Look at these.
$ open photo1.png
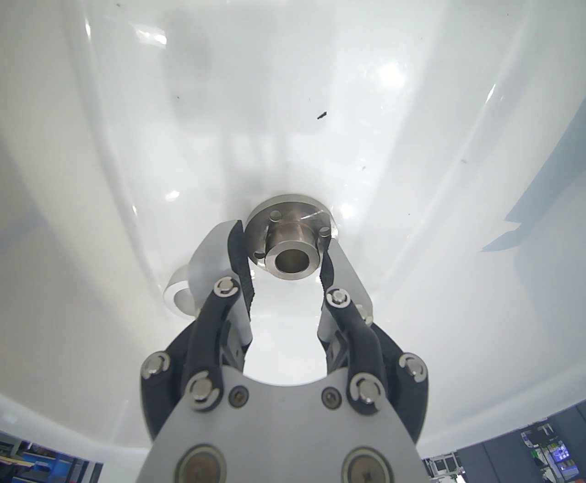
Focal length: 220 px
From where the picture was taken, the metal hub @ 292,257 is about 125 mm away.
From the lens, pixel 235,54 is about 79 mm away.
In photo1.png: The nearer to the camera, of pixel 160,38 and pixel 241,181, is pixel 160,38.
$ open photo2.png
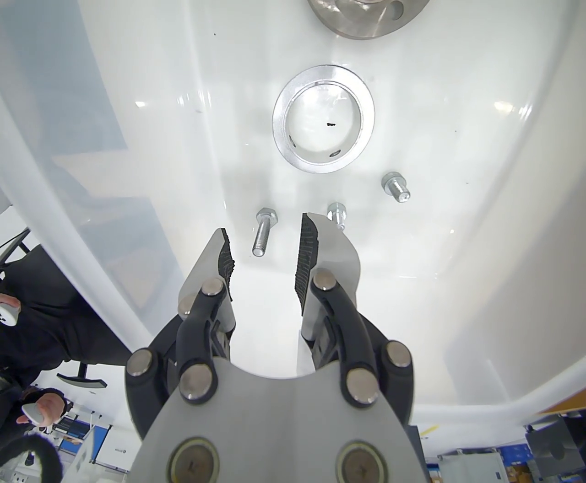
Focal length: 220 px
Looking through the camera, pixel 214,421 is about 50 mm away.
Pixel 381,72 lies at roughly 98 mm from the camera.
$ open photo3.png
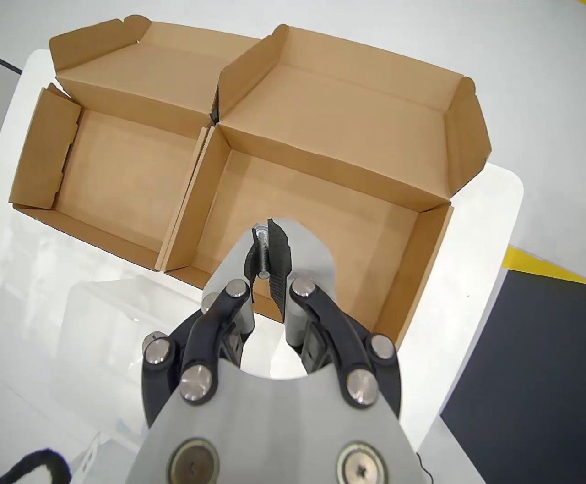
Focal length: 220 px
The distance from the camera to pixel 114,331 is 385 mm.
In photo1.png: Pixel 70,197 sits 112 mm from the camera.
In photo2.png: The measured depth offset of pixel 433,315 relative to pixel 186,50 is 101 mm.
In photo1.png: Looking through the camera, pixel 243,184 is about 112 mm away.
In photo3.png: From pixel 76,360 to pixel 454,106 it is 729 mm.
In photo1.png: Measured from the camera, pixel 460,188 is 120 mm away.
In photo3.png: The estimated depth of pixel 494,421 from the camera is 662 mm.
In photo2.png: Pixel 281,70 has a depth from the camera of 103 mm.
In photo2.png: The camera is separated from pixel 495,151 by 111 mm.
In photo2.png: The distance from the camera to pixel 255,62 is 103 mm.
